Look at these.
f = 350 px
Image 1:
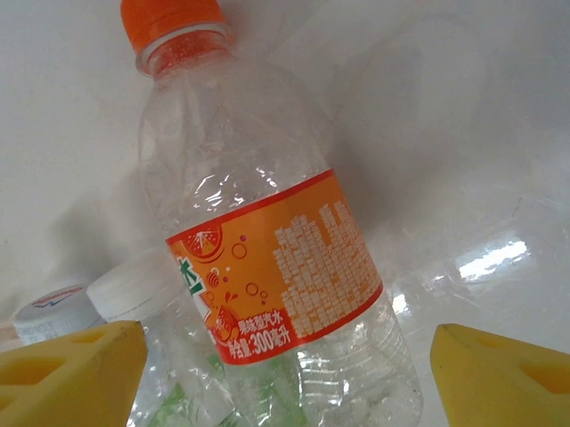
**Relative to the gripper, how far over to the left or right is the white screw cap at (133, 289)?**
Approximately 2 inches to the left.

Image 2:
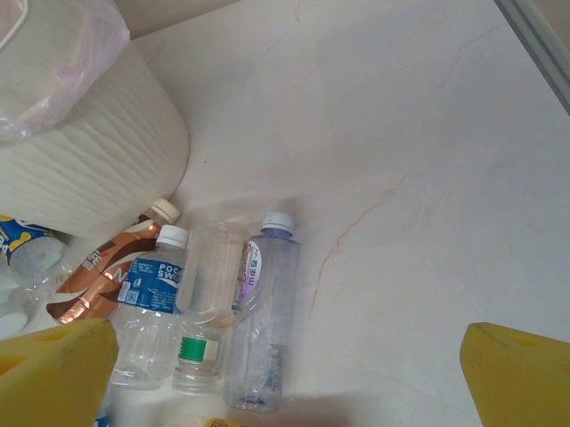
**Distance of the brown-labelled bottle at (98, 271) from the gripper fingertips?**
13 inches away.

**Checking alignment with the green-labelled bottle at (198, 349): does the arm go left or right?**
It's left for the green-labelled bottle at (198, 349).

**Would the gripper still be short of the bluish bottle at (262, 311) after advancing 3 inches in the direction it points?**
Yes

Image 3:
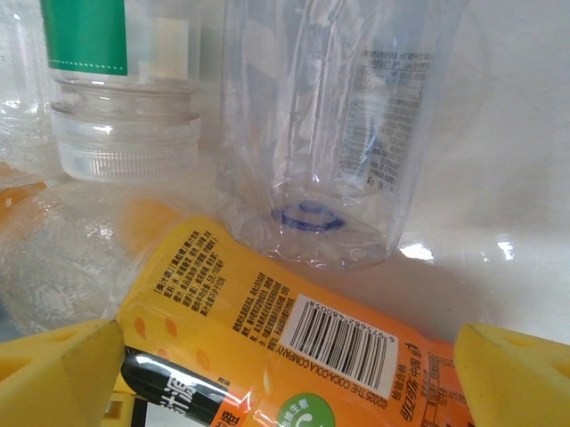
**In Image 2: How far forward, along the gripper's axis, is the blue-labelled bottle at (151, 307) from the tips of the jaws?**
7 inches from the fingertips.

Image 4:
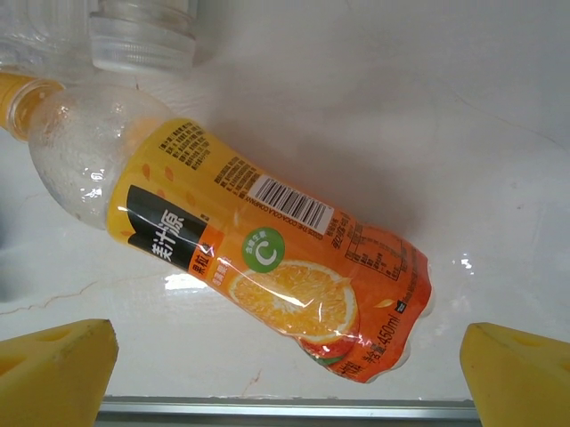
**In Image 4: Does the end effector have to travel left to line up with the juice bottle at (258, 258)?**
Yes

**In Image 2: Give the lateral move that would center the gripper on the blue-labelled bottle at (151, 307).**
Roughly 5 inches to the left.

